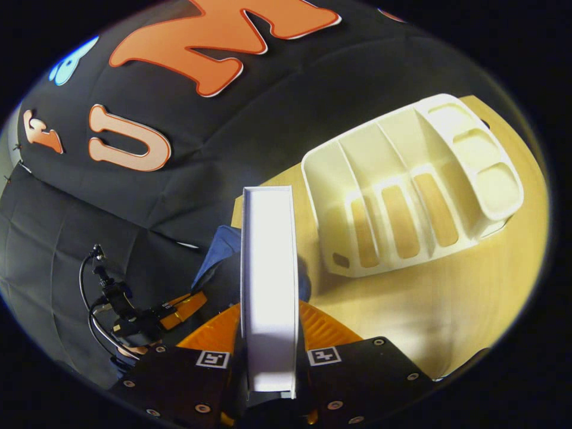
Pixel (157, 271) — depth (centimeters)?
It's roughly 68.1cm from the lens.

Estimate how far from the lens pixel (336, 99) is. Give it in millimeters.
That's 347mm.

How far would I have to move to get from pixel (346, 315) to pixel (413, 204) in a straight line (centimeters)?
My estimate is 30.6cm.

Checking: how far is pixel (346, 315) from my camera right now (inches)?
13.6in, roughly.

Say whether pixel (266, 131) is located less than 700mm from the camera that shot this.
Yes.

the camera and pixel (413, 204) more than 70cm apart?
No.

